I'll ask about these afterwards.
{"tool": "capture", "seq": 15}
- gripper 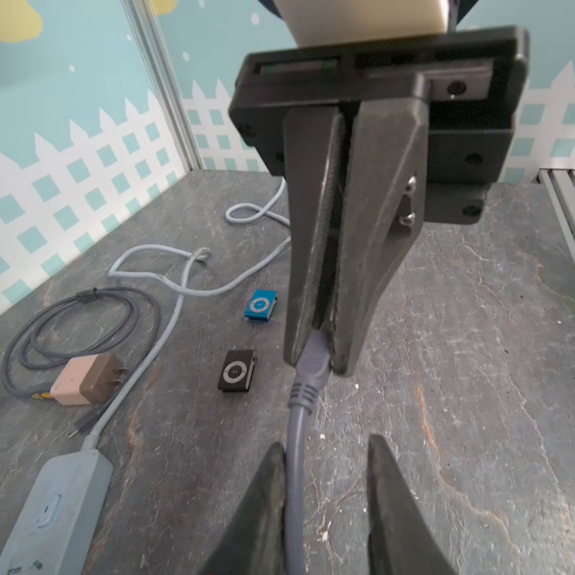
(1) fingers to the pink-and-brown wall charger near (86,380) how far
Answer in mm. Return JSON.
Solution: {"value_mm": 312}
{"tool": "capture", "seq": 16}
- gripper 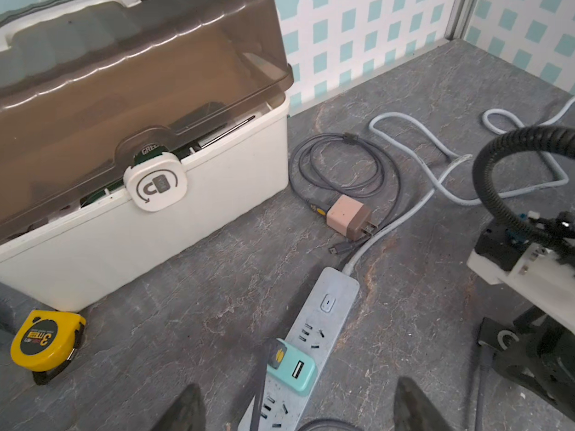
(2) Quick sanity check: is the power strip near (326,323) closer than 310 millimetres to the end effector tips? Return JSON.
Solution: {"value": true}
